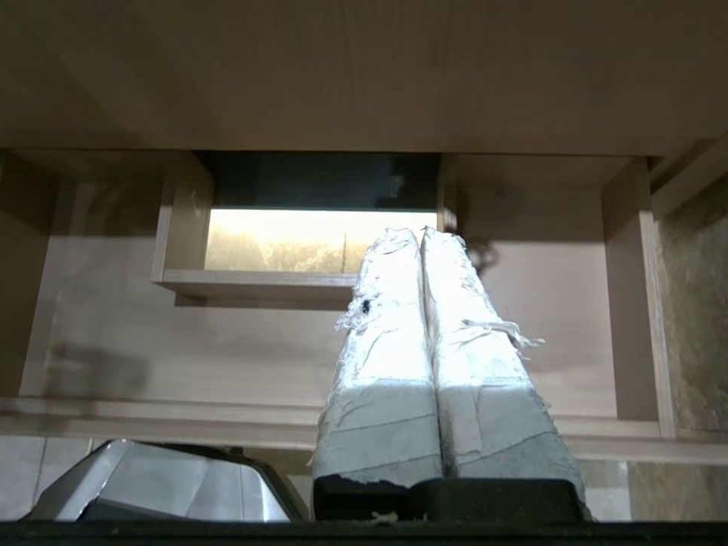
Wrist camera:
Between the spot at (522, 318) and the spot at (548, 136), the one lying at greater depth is the spot at (522, 318).
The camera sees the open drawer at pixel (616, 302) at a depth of seventy-three centimetres.
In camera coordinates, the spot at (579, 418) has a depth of seventy centimetres.
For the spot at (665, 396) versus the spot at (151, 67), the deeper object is the spot at (665, 396).
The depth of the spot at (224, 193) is eighty-six centimetres.
